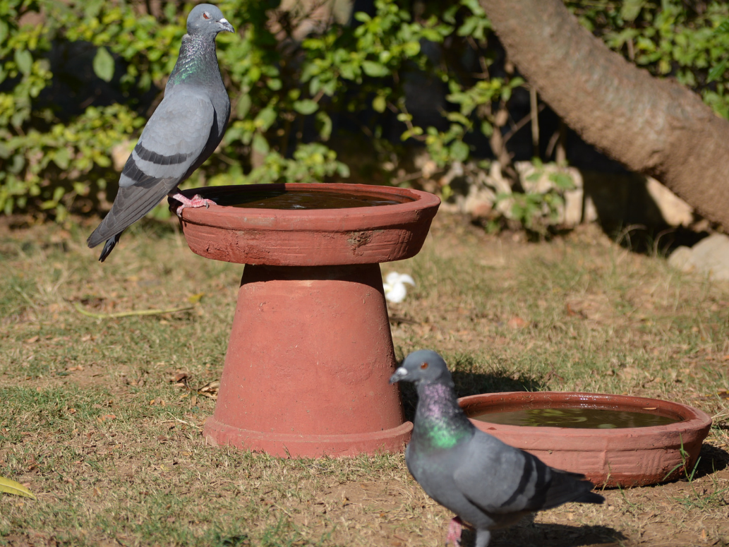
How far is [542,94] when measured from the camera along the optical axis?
11005 millimetres

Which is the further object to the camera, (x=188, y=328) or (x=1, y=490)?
(x=188, y=328)

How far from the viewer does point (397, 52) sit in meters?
11.5

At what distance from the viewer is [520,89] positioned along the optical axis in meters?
16.1

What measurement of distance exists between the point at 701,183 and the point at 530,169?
8.77 ft

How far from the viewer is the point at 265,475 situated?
5972mm

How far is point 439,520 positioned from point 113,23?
23.9 feet

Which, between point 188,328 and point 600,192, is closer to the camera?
point 188,328

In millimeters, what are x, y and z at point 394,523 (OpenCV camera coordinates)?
(99, 831, 5385)

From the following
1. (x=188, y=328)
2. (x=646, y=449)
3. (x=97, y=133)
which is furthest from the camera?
(x=97, y=133)

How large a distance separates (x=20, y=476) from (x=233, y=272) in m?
5.36

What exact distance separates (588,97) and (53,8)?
406 centimetres

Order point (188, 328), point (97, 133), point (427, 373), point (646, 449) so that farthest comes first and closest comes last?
point (97, 133) → point (188, 328) → point (646, 449) → point (427, 373)

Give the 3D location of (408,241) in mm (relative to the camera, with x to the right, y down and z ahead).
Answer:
(167, -121, 6183)

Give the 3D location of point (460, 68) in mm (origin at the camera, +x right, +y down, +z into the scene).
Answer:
(786, -1683, 13280)

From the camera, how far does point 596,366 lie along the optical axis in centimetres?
825

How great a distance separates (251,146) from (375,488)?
24.9 ft

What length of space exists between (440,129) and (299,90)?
7450mm

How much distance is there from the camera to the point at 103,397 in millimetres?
7525

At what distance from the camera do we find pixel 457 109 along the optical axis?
19.1m

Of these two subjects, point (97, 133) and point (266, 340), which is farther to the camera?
point (97, 133)

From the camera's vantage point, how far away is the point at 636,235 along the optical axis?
13.5 m

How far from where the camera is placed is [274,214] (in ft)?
18.9
